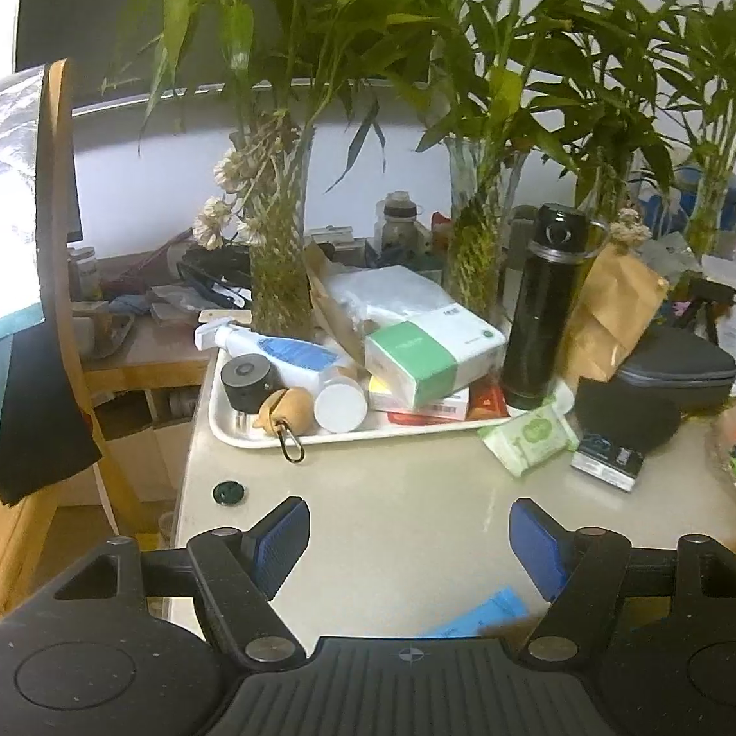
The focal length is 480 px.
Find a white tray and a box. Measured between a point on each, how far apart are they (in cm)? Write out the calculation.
White tray: at (230, 426), depth: about 49.0 cm
Box: at (426, 356), depth: about 49.0 cm
Gap across the image: about 22.4 cm
Depth gap = 49.0 - 49.0 = 0.0 cm
Total distance = sqrt(gap across the image^2 + depth gap^2) = sqrt(22.4^2 + 0.0^2) = 22.4 cm
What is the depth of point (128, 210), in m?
0.917
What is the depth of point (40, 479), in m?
0.422
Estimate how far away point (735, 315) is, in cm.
63.5
